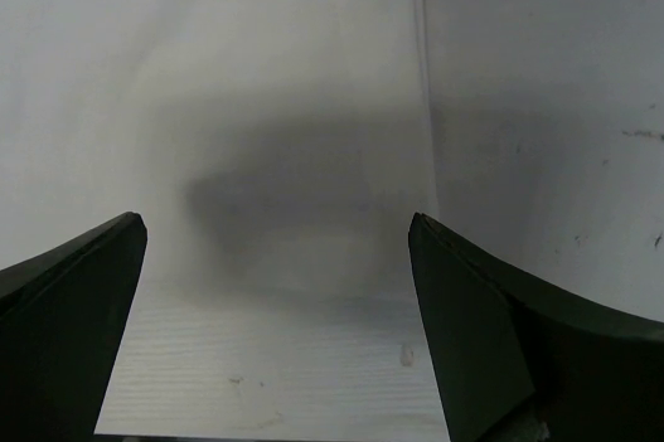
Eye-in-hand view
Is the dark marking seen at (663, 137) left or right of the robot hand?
Right
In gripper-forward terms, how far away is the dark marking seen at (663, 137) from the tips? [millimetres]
11 mm
